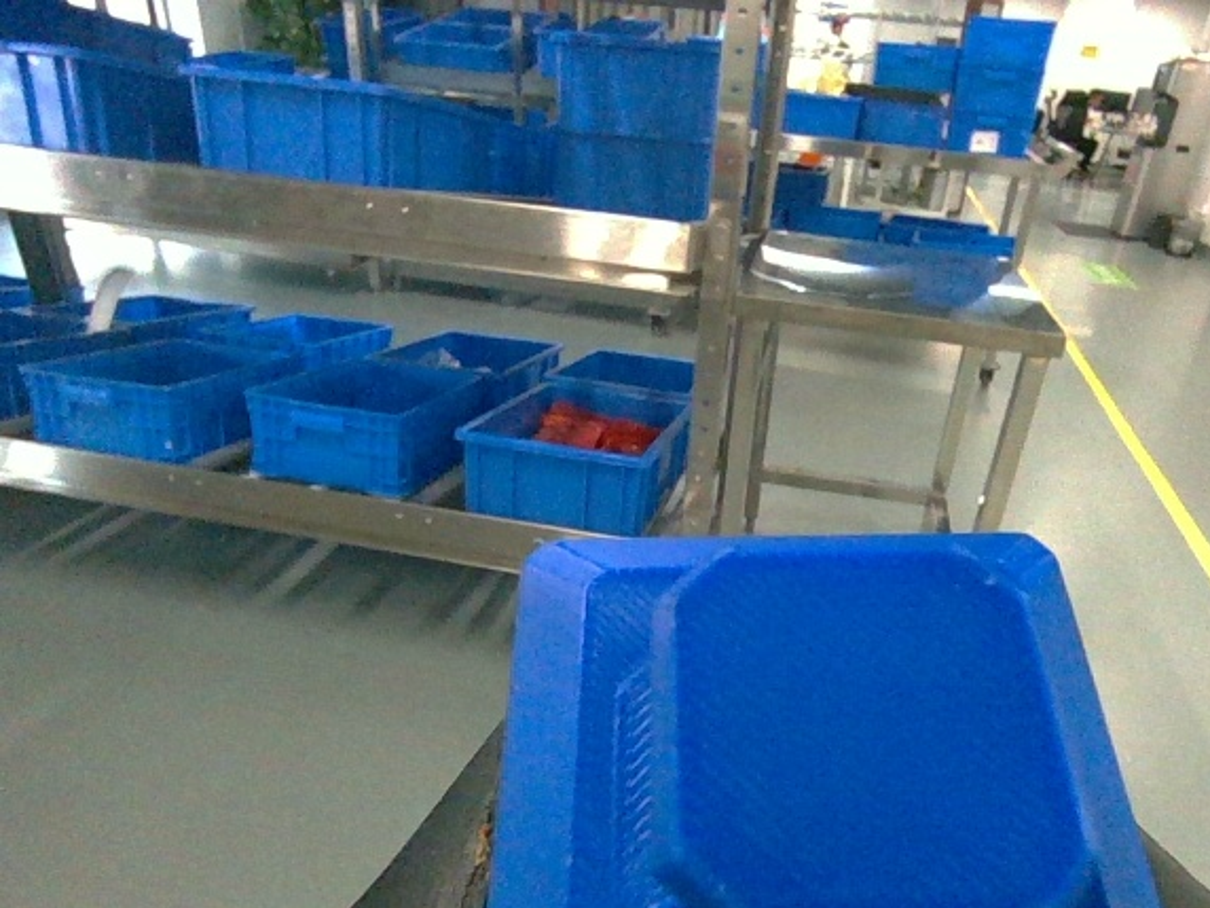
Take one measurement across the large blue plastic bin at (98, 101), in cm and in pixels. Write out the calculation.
True span ≈ 14.7 cm
Edge pixels: (94, 152), (103, 55)
Span in the image = √((103 − 94)² + (152 − 55)²) = 97 px
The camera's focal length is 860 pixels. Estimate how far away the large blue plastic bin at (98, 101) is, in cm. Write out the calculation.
Depth = focal length × true span ÷ span in the image = 860 × 14.7 ÷ 97 = 130.3 cm
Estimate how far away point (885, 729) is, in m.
0.062
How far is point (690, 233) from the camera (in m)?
1.235
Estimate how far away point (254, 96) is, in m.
1.313
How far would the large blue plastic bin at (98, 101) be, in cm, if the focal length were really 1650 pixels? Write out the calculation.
Depth = focal length × true span ÷ span in the image = 1650 × 14.7 ÷ 97 = 250.1 cm
